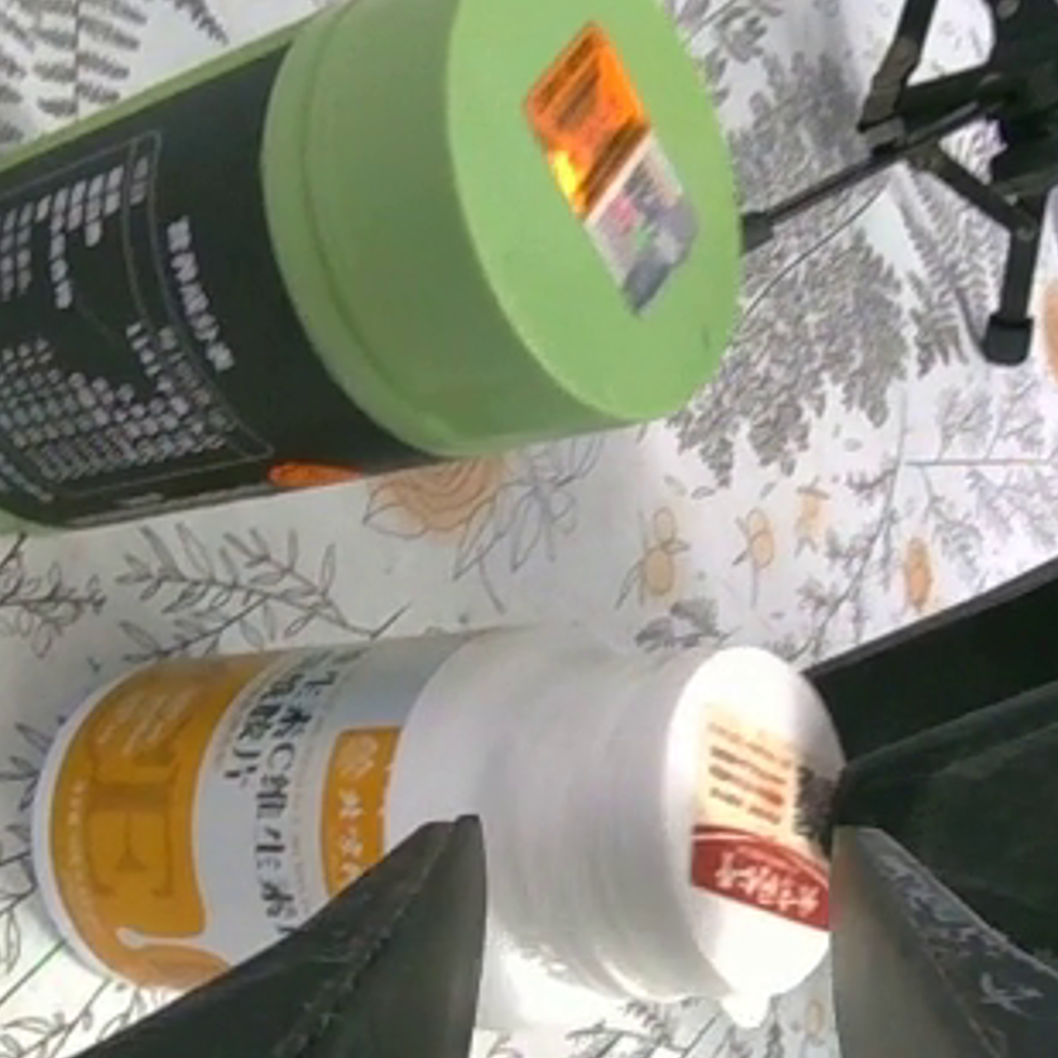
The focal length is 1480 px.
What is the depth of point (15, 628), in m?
0.207
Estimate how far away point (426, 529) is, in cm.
27.7
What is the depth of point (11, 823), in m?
0.205
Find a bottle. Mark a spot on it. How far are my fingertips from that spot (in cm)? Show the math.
Where the fingertips would meet: pixel (649, 859), depth ≈ 14.9 cm
Bottle: pixel (368, 261), depth ≈ 13.7 cm
Forward = object depth − fingertip depth = 13.7 − 14.9 = -1.2 cm
Right of the fingertips ≈ -2.6 cm
Down from the fingertips ≈ -5.7 cm
Distance = √(forward² + right² + down²) = √((-1.2)² + (-2.6)² + (-5.7)²) = 6.4 cm
